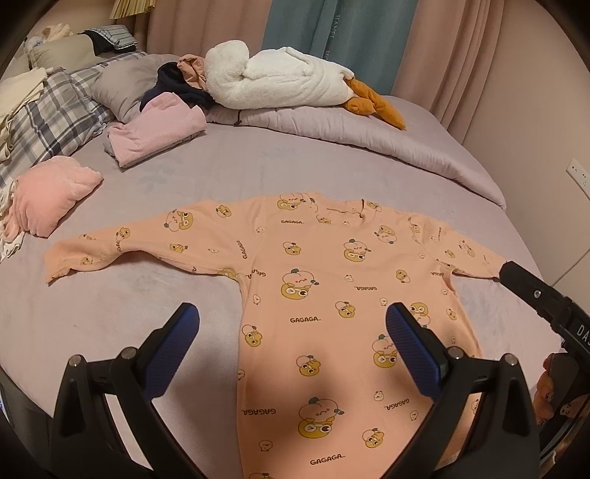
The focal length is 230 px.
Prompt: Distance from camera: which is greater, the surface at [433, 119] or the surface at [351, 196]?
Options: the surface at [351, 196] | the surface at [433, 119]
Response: the surface at [433, 119]

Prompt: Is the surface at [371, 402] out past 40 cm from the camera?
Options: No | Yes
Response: No

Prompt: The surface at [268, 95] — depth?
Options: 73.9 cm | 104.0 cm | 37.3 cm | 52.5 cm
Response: 52.5 cm

